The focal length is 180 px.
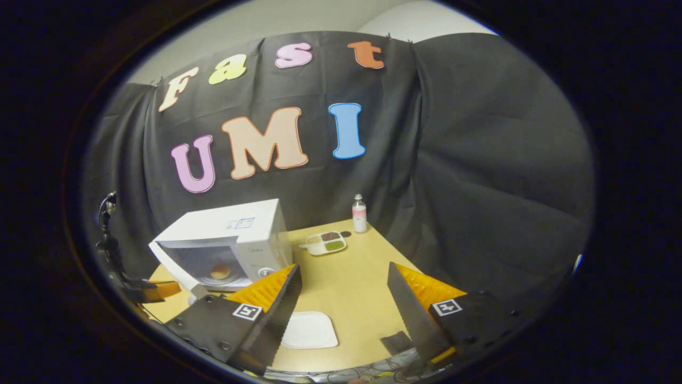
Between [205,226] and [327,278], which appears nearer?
[205,226]

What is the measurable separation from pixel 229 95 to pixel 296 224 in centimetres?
81.3

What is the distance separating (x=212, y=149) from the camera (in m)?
0.587

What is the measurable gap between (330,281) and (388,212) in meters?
0.614

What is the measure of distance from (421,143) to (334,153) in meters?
0.488

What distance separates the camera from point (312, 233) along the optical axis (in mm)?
787

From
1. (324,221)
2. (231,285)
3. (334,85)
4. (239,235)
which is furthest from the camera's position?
(324,221)

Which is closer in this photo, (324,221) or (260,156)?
(260,156)

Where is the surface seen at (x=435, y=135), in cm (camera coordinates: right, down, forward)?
(47.8, -35.4, 72.1)

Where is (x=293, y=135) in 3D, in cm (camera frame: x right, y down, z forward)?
(-20.9, -30.0, 67.8)

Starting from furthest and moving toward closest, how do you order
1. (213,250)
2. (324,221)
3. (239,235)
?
(324,221) → (213,250) → (239,235)

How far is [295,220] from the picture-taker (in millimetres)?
815

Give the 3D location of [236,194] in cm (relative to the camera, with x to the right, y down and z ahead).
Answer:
(-48.9, -0.8, 69.0)

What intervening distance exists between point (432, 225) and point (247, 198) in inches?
38.63

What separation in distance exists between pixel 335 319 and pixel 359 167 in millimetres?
725

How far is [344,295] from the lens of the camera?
407mm

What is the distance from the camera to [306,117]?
0.665 meters

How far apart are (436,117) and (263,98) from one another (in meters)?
0.844

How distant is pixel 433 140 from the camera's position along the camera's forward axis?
0.734 metres

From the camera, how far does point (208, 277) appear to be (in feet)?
1.258

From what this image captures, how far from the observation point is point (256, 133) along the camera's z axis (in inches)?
24.67

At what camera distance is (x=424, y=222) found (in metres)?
0.920

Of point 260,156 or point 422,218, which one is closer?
point 260,156
